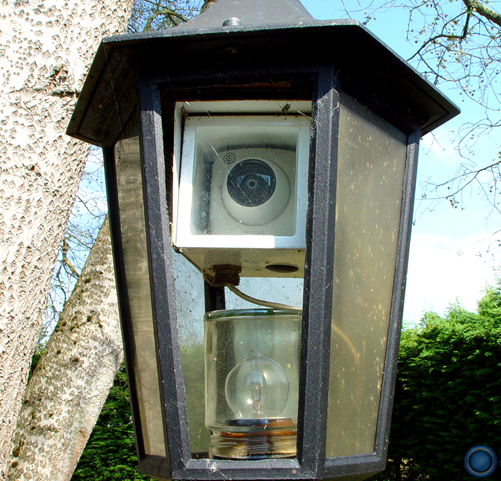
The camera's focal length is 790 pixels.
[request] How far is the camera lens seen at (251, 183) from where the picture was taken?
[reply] 0.708 metres.
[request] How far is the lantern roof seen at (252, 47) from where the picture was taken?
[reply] 0.617 metres.
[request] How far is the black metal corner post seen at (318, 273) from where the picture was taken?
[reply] 0.593 metres.
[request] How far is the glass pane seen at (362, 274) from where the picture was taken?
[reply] 0.643 metres.
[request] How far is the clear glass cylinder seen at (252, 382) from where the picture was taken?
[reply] 0.688 metres.
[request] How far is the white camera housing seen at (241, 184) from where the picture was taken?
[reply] 0.710 metres.
